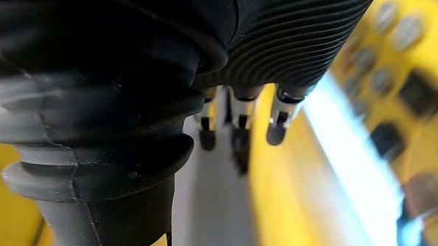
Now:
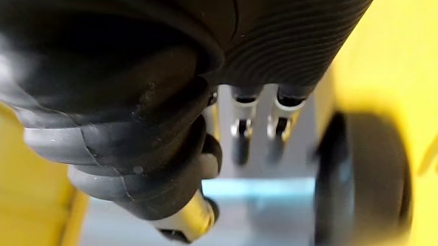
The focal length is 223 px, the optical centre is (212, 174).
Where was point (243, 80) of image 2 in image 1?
on the gripper
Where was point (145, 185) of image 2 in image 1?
on the gripper
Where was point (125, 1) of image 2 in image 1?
on the gripper
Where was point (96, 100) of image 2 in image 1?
on the gripper
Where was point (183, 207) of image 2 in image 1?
on the gripper
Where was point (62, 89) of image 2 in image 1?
on the gripper
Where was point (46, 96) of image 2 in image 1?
on the gripper
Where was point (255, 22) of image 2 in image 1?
on the gripper
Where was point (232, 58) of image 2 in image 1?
on the gripper
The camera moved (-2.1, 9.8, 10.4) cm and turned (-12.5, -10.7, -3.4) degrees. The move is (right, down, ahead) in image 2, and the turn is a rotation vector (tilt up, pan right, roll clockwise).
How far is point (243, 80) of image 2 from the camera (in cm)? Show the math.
Same point in image 1: it moves with the camera, so can't triangulate
Depth by eye ≈ 10.0 cm
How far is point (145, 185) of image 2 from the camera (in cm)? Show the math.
Same point in image 1: it moves with the camera, so can't triangulate
Depth by eye ≈ 8.0 cm
